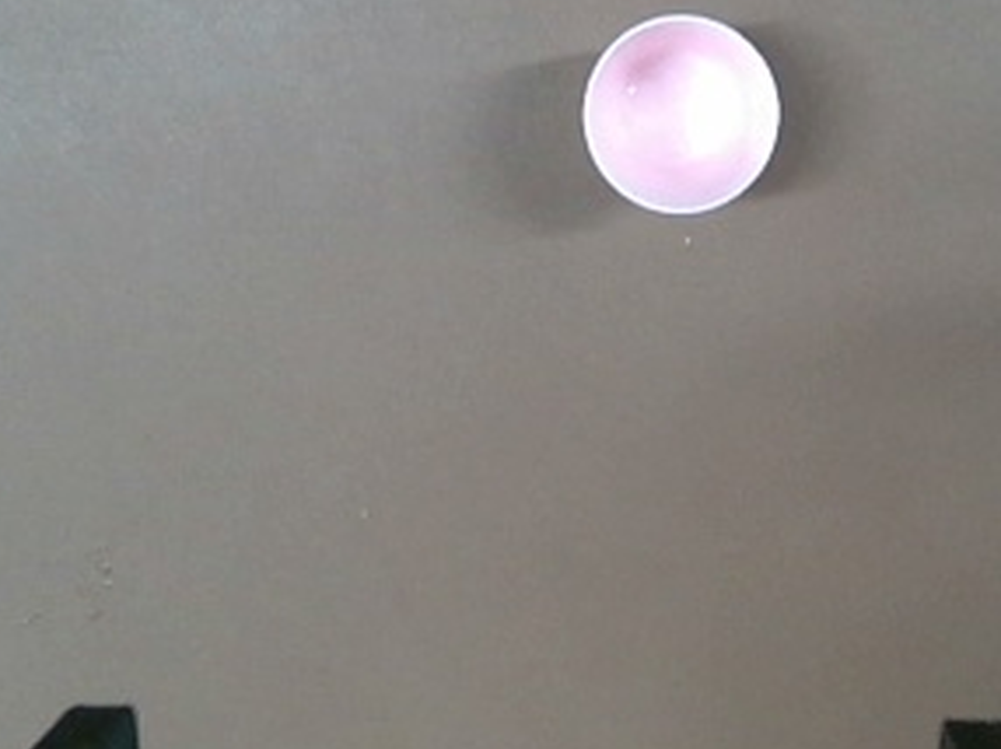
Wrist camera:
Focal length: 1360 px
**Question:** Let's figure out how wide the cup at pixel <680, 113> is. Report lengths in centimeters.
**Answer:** 8.3 centimeters

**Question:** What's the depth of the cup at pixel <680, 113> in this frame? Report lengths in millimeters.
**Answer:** 582 millimeters

